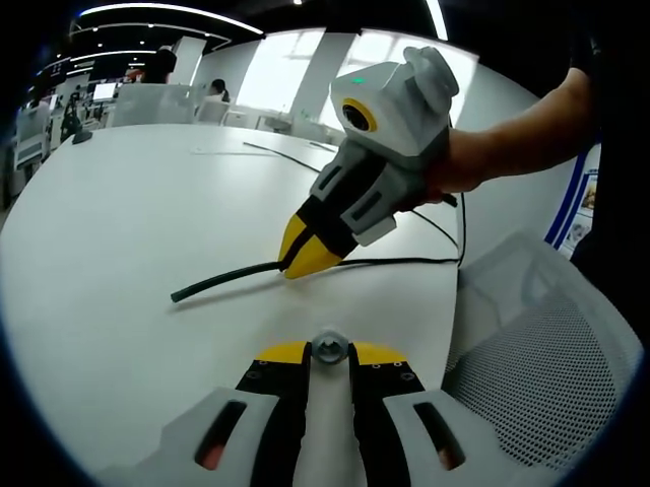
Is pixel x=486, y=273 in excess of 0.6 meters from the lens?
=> No
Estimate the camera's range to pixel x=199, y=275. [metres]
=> 0.151 meters
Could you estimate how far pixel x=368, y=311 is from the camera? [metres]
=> 0.193 meters
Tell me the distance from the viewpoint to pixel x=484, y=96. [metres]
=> 1.591 meters
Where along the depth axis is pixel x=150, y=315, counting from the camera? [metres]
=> 0.103 meters
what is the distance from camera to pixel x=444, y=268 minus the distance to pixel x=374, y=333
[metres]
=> 0.183 meters
